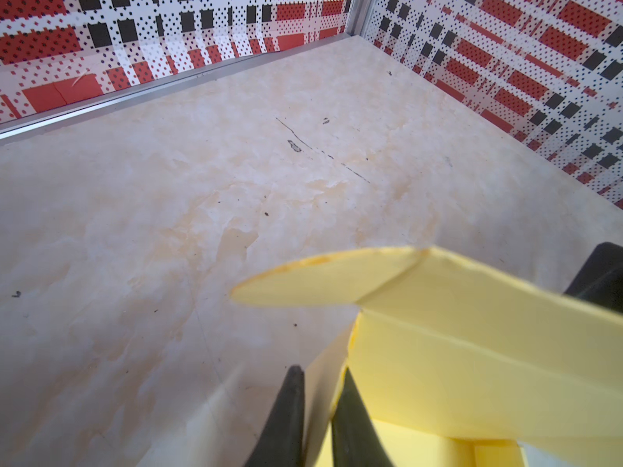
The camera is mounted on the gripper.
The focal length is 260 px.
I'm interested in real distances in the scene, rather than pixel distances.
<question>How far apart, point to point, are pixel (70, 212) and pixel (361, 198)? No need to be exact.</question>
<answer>27 centimeters</answer>
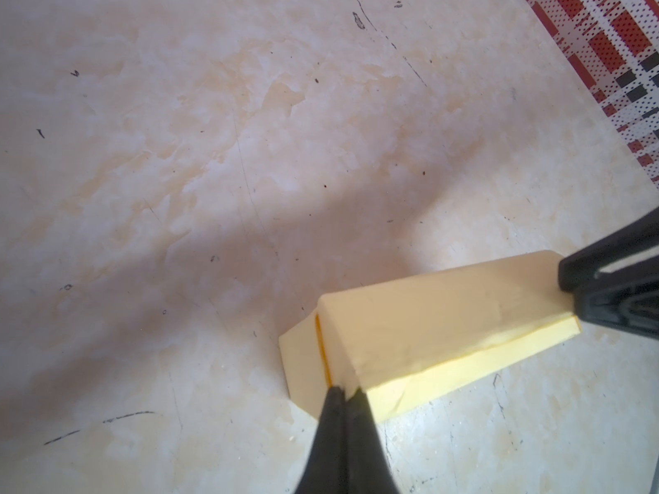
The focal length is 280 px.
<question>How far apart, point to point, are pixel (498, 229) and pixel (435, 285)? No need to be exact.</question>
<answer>22 centimeters</answer>
